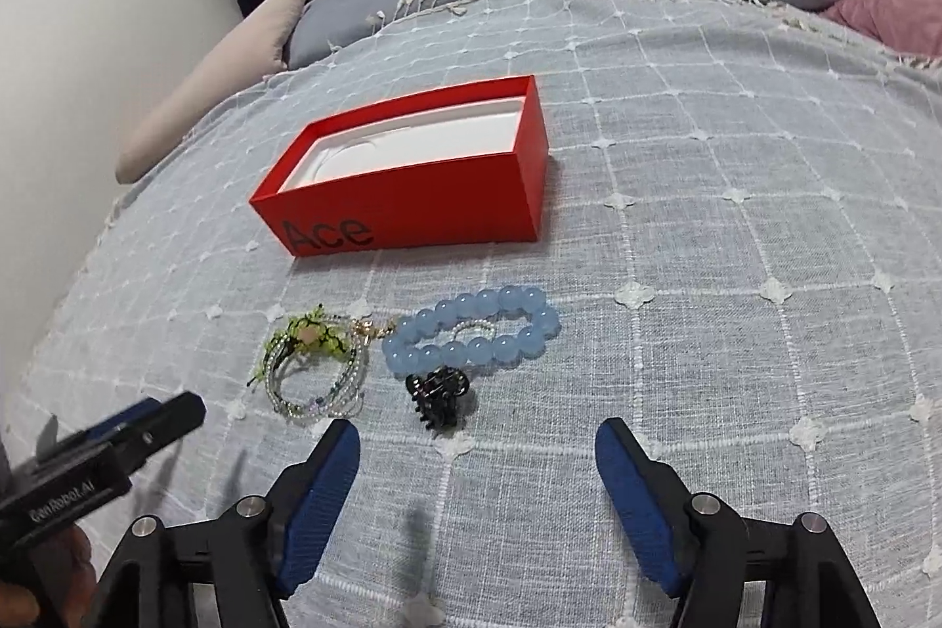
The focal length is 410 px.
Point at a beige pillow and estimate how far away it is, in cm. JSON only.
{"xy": [249, 54], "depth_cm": 66.1}
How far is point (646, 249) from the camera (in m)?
0.187
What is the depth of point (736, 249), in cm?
17.1
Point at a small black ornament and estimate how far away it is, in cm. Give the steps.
Position in the image: (435, 395)
Edges: (433, 371), (449, 427)
Size in the image = √((449 − 433)² + (427 − 371)²) = 58 px
Real size ≈ 2.4 cm
Depth = focal length × real size / size in the image = 410 × 2.4 / 58 = 17.0 cm
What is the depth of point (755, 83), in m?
0.254
